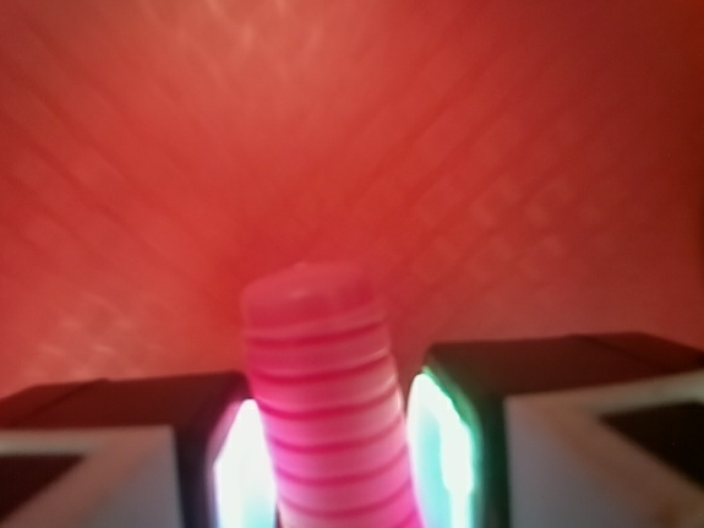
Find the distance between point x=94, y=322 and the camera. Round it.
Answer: Depth: 0.08 m.
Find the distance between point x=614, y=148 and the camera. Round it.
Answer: Depth: 0.08 m.
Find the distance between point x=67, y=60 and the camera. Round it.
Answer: Depth: 0.07 m.
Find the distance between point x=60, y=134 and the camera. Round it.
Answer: Depth: 0.07 m.
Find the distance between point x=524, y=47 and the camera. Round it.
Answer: Depth: 0.07 m.
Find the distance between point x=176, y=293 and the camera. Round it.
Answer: Depth: 0.08 m.
